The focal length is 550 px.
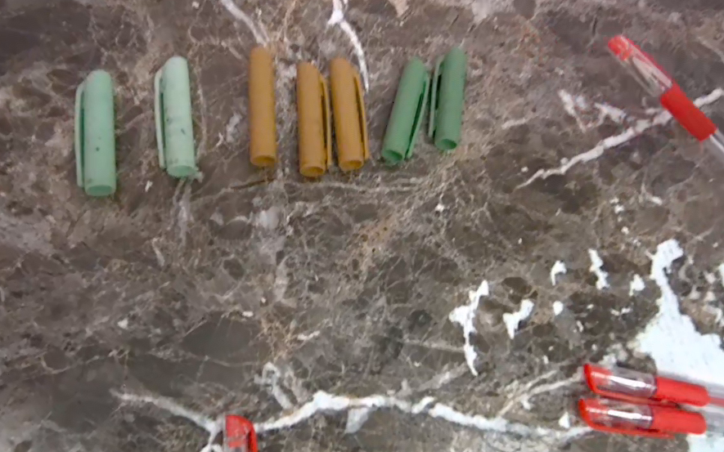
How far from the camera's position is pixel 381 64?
1.024 ft

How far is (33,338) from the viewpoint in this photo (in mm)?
241

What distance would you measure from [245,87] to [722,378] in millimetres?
294

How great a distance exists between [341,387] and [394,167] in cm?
10.8

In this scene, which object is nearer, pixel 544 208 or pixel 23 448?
pixel 23 448

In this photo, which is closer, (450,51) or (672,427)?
(672,427)

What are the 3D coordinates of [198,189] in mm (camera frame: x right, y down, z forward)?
(-80, -18, 273)

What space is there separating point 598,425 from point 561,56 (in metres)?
0.203

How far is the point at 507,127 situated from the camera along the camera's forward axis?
31.5 cm

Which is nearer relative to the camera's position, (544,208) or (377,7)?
(544,208)

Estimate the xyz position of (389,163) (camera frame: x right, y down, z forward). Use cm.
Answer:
(1.5, -3.3, 29.5)

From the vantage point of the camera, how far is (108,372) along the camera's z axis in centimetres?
24.3

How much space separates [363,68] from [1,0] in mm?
189

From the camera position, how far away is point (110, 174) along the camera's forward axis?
0.257m

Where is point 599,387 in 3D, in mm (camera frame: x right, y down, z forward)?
(118, 74, 273)

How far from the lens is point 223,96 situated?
0.289m

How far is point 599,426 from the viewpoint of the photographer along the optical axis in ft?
0.879

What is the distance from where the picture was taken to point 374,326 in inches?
10.56

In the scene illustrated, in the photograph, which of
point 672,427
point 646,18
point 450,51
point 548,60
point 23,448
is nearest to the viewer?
point 23,448

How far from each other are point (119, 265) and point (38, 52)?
0.114 metres

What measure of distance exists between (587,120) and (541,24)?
0.067 meters

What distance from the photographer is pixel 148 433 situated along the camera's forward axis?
23.9 cm

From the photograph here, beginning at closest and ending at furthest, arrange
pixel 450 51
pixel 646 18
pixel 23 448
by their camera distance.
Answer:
pixel 23 448
pixel 450 51
pixel 646 18
